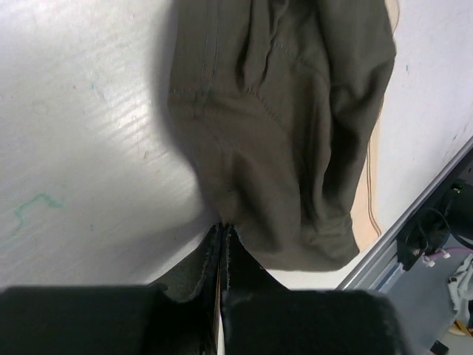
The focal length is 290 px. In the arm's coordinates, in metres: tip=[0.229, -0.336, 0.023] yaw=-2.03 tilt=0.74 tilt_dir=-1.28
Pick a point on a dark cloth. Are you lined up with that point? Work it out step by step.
Dark cloth: at (278, 84)
Going straight down, the gripper lands at: (212, 217)
Offset right in the image ≈ 0.039 m
Offset up in the image ≈ 0.068 m
Image right, in the arm's axes = (cos(yaw), sin(yaw)) = (cos(-2.03), sin(-2.03)) = (-0.443, -0.896)
Image up, in the arm's axes = (-sin(yaw), cos(yaw)) = (0.896, -0.443)
Move = offset right × image right + offset up × image up = 0.039 × (-0.443, -0.896) + 0.068 × (0.896, -0.443) = (0.044, -0.065) m
Target = tip + move = (0.229, -0.336) + (0.044, -0.065) = (0.273, -0.401) m
Length of the move = √(0.044² + (-0.065)²) = 0.078 m
Lined up (within 0.02 m)? 0.078 ≥ 0.02, so no
